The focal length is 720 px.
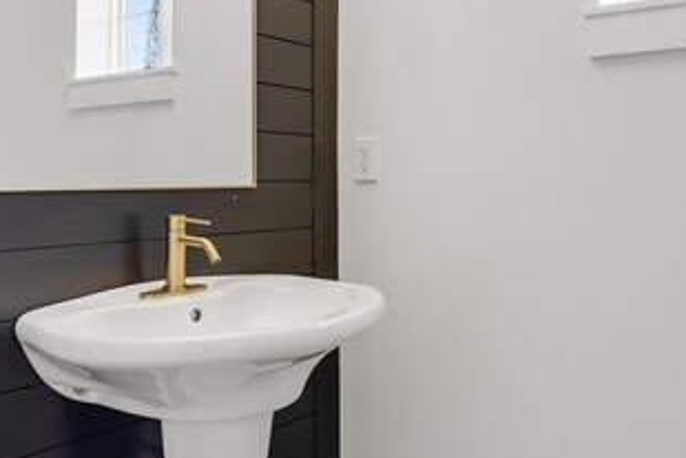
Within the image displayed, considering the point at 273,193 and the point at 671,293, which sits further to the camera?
the point at 273,193

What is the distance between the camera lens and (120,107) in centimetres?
144

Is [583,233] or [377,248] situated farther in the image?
[377,248]

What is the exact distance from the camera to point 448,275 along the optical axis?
164 cm

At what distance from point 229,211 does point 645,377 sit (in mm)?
922

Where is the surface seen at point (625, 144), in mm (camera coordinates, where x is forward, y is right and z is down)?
(1347, 556, -166)

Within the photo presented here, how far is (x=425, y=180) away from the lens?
65.6 inches

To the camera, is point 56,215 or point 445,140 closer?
point 56,215

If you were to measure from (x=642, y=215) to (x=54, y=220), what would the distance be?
42.0 inches

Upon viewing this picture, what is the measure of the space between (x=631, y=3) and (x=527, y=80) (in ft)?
0.88

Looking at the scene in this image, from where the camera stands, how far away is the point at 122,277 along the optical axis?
4.67 ft

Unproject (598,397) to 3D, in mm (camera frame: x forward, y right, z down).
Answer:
(1419, 519, 340)

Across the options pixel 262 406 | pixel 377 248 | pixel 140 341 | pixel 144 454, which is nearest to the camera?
pixel 140 341

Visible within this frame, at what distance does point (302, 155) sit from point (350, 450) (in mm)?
743

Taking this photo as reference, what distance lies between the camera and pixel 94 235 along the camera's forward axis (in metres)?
1.38

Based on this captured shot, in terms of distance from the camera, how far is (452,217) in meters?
1.62

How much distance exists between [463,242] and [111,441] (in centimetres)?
79

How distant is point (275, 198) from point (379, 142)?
28cm

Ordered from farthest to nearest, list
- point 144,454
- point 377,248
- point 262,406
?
point 377,248
point 144,454
point 262,406

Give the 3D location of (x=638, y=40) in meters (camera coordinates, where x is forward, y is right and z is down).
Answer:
(1.30, 0.57, -0.36)

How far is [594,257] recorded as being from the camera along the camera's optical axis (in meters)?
1.40

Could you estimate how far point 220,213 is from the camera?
5.17ft

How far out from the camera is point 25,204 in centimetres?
128
